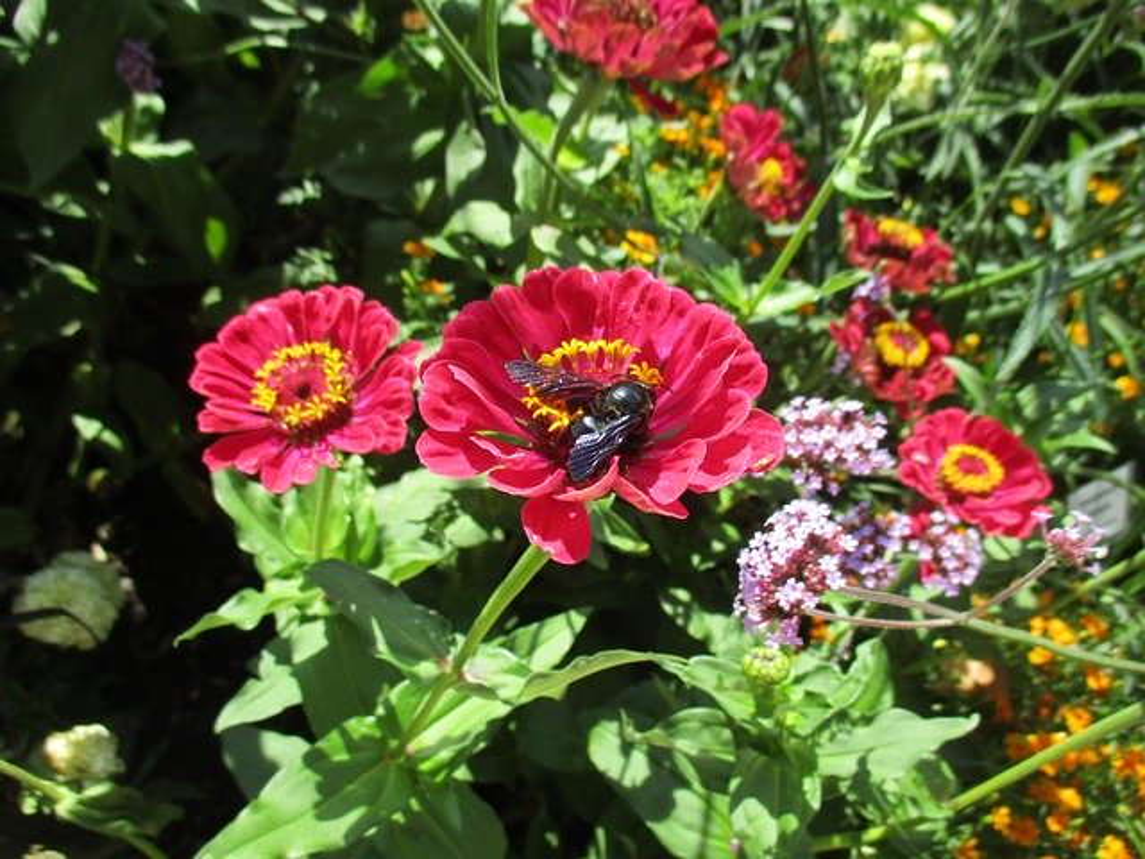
### distance camera the carpenter bee
a) 31.2cm b) 53.8cm c) 18.1cm
a)

### Need to know if the green leaf @ (x=888, y=743) is further from the camera than the point at (x=274, y=15).
a) No b) Yes
a)

### What distance is the yellow stamen ring @ (x=303, y=385) from the camera at?
a) 38.2cm b) 26.1cm c) 17.8cm
a)

### From the camera, how far is the small purple flower @ (x=789, y=569)?
a) 35.4cm b) 16.7cm
a)

### Depth estimate for the green stem @ (x=813, y=212), please.
a) 39.9cm b) 76.8cm
a)

### What's the z-distance of the red zinnia flower @ (x=578, y=405) from the camera?
a) 31.9cm b) 50.2cm
a)

### please estimate depth for the point at (x=551, y=584)
a) 13.8cm b) 85.2cm c) 25.4cm d) 46.5cm
d)

